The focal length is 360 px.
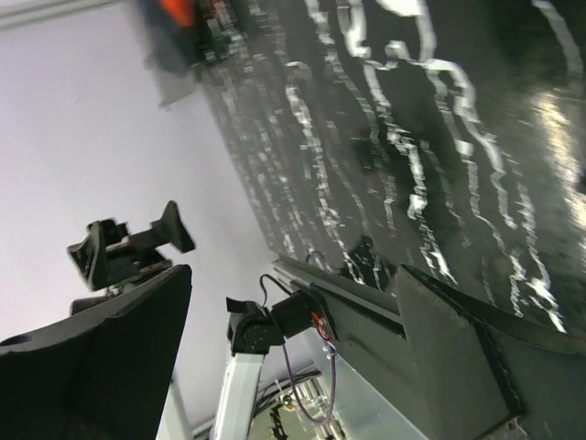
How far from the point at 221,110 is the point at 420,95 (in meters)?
0.603

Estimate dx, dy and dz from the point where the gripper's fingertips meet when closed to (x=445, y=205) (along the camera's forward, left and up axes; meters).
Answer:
(0.039, -0.080, 0.029)

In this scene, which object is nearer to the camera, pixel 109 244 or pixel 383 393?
pixel 383 393

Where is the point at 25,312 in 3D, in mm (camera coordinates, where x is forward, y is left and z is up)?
(787, 603, -196)

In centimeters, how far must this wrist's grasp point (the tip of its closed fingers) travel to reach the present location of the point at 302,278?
51.3

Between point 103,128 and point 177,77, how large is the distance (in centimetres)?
21.0

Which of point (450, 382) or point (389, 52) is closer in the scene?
point (450, 382)

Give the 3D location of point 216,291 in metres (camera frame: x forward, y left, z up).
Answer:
(0.897, 0.200, -0.168)

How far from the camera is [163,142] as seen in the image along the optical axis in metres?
0.860

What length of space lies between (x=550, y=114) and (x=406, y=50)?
75mm

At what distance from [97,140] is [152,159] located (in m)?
0.128

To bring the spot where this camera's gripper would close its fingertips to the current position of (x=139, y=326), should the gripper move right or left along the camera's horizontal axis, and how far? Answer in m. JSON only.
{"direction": "left", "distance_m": 0.042}

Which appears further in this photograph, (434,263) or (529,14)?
(434,263)

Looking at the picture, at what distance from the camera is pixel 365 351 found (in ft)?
1.461

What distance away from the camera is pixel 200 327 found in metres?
0.887

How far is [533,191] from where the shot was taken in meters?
0.135

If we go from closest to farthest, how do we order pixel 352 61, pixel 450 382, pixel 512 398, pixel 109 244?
pixel 512 398
pixel 450 382
pixel 352 61
pixel 109 244

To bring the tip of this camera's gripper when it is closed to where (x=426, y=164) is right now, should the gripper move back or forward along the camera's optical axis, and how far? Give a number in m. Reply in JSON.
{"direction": "forward", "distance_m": 0.040}

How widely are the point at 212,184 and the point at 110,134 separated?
261mm

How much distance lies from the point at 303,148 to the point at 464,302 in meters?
0.280

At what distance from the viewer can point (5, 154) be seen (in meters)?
0.780

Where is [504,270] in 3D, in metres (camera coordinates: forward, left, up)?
(0.167, -0.098, -0.022)

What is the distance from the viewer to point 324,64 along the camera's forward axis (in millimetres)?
246

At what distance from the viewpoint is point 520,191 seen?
0.140 meters

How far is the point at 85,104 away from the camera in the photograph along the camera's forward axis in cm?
81.8

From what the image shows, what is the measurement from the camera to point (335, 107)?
0.258 meters

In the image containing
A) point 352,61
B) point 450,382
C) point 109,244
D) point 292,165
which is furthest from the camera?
point 109,244
